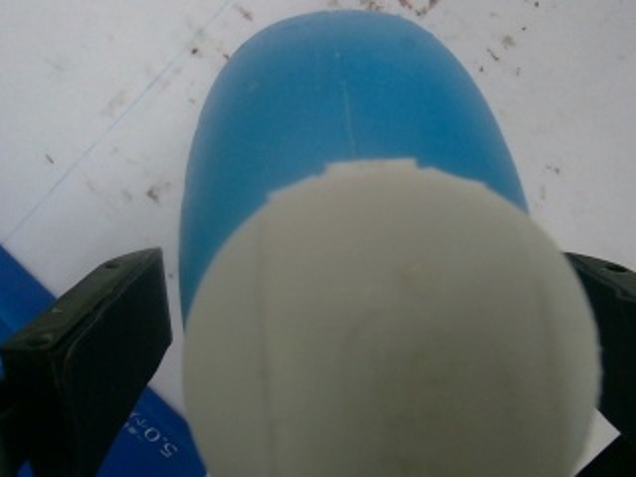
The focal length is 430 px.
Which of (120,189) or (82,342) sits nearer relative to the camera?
(82,342)

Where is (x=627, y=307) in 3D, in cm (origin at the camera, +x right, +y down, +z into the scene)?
(5.2, 1.2, 7.3)

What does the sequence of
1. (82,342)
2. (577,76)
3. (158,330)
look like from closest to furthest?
1. (82,342)
2. (158,330)
3. (577,76)

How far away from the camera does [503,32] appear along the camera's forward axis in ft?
0.704

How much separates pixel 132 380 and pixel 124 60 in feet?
0.624

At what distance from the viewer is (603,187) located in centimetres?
21.7

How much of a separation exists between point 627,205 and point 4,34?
0.329 meters

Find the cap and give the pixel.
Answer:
(390,328)

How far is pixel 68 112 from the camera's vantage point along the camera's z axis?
0.218m

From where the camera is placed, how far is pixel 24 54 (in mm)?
218

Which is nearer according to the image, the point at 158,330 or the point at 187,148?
the point at 158,330

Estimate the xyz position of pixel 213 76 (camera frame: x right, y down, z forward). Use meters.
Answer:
(-0.053, -0.082, 0.217)

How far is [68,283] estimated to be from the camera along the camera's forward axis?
0.221m

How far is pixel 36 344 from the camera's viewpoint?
61 mm

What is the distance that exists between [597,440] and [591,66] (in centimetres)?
18.9

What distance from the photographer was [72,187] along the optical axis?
8.65 inches

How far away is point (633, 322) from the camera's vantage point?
72 mm

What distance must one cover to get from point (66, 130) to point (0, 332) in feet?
0.347
